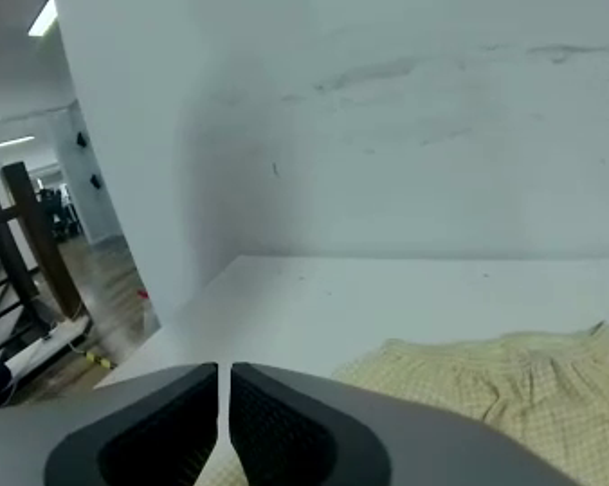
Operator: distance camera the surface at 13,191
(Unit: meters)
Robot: 1.049
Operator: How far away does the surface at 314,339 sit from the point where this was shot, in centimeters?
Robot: 33.9
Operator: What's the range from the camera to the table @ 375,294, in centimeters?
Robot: 40.0
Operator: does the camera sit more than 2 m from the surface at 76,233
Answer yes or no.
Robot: yes
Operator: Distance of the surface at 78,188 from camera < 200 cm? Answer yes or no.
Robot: no
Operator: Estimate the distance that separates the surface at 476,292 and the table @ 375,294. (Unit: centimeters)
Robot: 13.9
